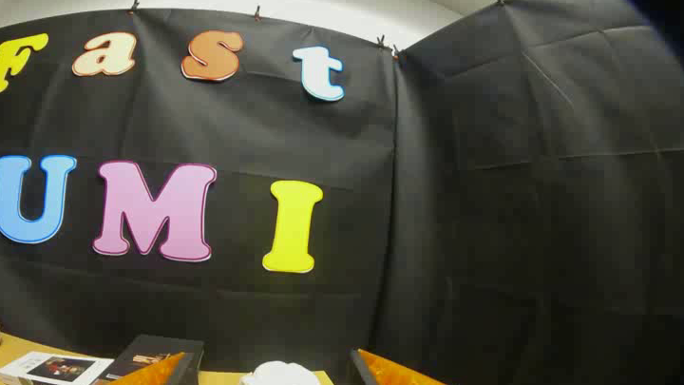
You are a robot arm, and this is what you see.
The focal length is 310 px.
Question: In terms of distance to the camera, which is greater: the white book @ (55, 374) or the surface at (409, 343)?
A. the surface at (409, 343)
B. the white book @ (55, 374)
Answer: A. the surface at (409, 343)

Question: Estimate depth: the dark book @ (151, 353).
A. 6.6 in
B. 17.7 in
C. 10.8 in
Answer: B. 17.7 in

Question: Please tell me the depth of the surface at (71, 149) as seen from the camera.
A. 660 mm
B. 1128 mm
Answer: A. 660 mm

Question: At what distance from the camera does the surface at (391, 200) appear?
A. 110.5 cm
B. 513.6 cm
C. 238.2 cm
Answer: A. 110.5 cm

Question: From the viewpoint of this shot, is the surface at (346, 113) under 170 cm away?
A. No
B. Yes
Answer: B. Yes

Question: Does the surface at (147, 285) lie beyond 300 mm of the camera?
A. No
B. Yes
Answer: B. Yes

